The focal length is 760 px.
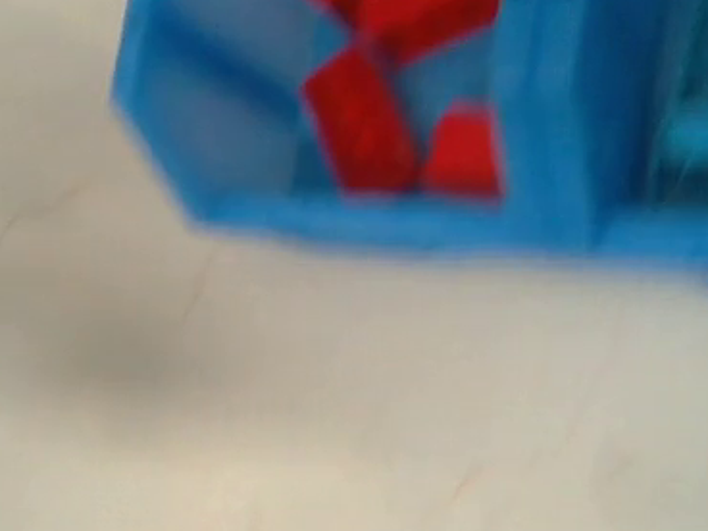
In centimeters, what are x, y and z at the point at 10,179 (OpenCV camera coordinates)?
(-21.7, -5.5, 46.3)

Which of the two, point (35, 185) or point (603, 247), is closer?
point (603, 247)

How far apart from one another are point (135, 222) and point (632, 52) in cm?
26.1

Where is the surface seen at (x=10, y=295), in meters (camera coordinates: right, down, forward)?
(-0.211, 0.018, 0.446)

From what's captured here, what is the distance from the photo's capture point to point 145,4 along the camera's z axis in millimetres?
276

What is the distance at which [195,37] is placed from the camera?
29.7 centimetres

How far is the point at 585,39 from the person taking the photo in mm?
206

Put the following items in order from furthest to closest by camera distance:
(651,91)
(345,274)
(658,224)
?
(345,274)
(651,91)
(658,224)

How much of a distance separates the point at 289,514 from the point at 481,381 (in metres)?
0.108

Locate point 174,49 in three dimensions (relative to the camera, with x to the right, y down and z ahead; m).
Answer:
(-0.069, -0.082, 0.288)

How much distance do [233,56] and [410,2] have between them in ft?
0.245

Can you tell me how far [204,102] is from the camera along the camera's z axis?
305 millimetres

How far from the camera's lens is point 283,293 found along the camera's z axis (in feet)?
1.177

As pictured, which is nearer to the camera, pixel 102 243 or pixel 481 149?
pixel 481 149

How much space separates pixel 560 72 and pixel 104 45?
32.1 centimetres

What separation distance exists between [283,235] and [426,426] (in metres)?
0.099

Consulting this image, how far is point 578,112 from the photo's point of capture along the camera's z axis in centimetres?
20.8

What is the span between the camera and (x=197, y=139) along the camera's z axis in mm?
302

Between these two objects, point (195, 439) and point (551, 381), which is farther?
point (195, 439)

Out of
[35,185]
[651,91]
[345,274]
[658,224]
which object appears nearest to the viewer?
[658,224]

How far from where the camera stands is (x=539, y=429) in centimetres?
29.7

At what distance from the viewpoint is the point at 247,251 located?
1.220 feet

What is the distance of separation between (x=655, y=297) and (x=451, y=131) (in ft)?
0.316
